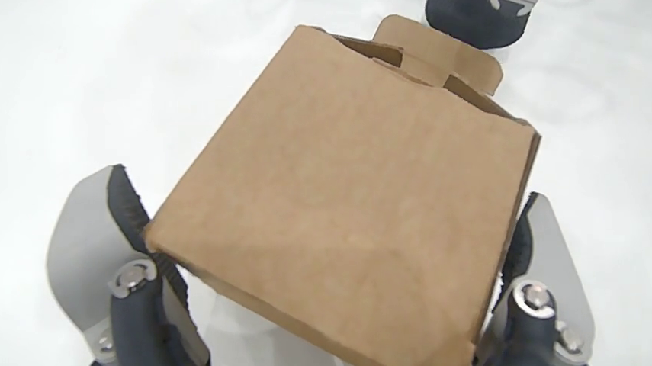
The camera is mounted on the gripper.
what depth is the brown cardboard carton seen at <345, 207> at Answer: 3.6 inches
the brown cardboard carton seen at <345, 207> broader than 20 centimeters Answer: Nope
